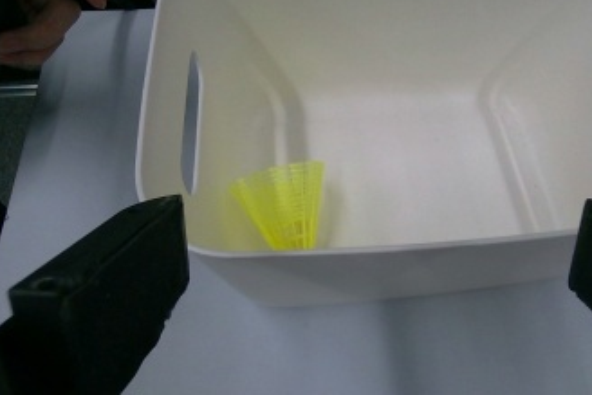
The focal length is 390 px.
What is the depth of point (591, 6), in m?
0.251
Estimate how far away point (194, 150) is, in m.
0.309
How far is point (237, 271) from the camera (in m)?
0.143
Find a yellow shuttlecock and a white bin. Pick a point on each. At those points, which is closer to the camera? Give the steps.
Yellow shuttlecock: pixel (277, 193), depth ≈ 25.6 cm
White bin: pixel (412, 73), depth ≈ 32.1 cm
Depths: 25.6 < 32.1
Answer: yellow shuttlecock
